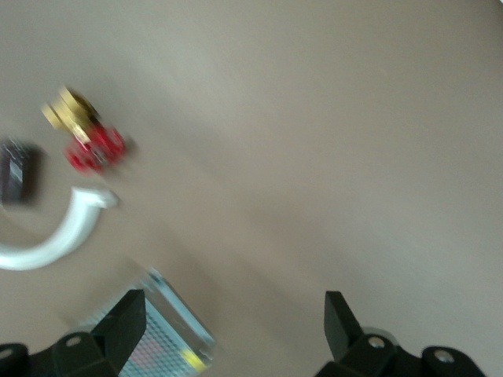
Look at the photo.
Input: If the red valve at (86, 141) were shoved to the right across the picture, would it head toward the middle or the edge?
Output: The middle.
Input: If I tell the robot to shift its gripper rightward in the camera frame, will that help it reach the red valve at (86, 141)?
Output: No.
